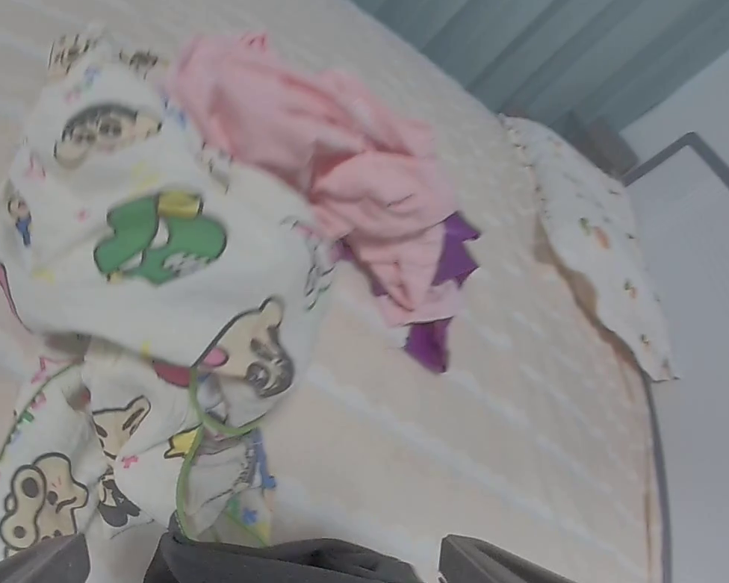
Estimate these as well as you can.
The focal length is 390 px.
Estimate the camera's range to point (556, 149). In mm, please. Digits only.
958
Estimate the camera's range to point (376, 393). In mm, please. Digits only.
270
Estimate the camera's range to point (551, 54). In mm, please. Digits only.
1267
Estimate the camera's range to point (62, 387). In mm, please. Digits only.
119
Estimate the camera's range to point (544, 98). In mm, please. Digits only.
1401
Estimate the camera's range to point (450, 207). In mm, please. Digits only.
321
